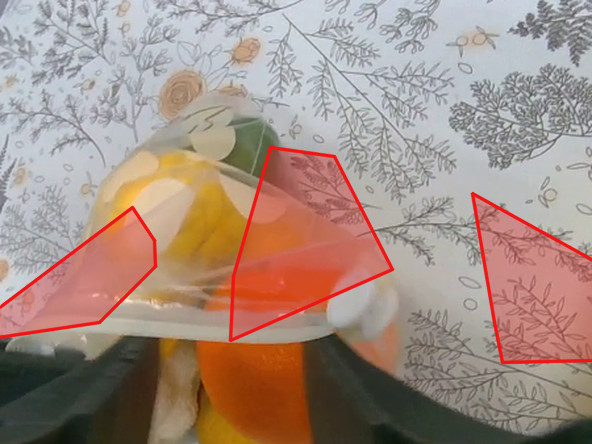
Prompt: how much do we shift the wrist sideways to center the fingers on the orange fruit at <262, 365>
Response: 10 mm to the right

